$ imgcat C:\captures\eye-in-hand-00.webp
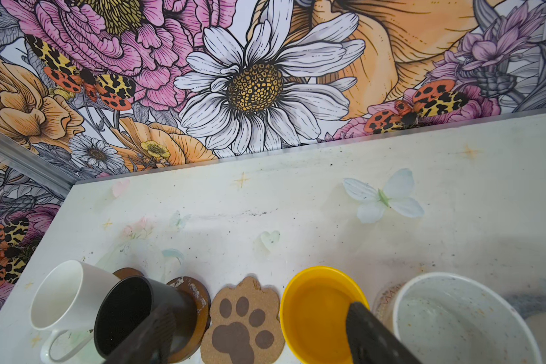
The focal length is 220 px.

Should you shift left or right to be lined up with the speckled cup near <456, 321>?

right

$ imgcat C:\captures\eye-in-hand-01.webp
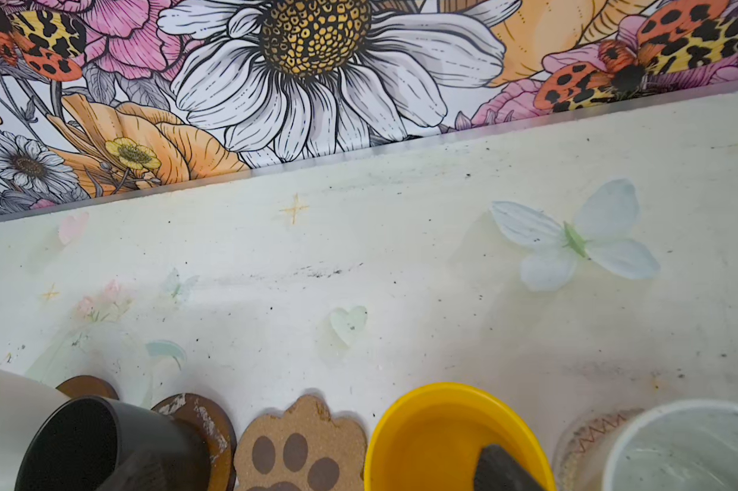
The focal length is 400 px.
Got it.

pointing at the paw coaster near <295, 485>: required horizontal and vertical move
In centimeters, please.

left 1.4 cm; down 19.1 cm

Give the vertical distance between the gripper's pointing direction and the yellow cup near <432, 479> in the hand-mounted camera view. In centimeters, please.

down 15.2 cm

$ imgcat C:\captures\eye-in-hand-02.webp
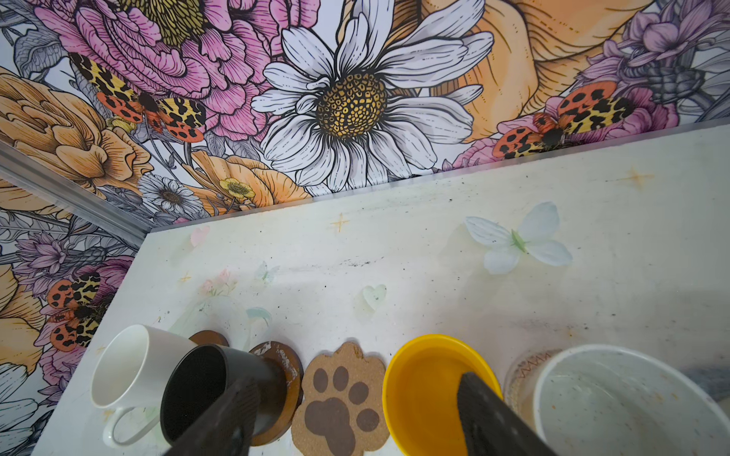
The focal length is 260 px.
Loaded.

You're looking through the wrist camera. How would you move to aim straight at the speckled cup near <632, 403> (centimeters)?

right 21.2 cm; down 10.4 cm

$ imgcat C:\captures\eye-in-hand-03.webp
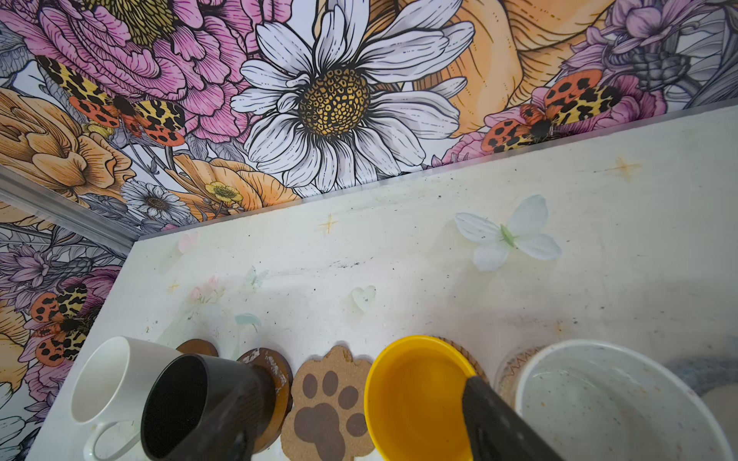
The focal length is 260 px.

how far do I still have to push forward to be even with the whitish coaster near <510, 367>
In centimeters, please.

10.7 cm

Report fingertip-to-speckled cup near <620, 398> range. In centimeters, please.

22.8 cm

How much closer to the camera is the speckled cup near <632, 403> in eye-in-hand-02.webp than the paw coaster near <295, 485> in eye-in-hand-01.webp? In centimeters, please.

9.4 cm

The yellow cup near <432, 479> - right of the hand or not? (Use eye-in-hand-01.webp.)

yes

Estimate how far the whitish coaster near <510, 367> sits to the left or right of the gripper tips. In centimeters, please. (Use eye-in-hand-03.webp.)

right 14.5 cm

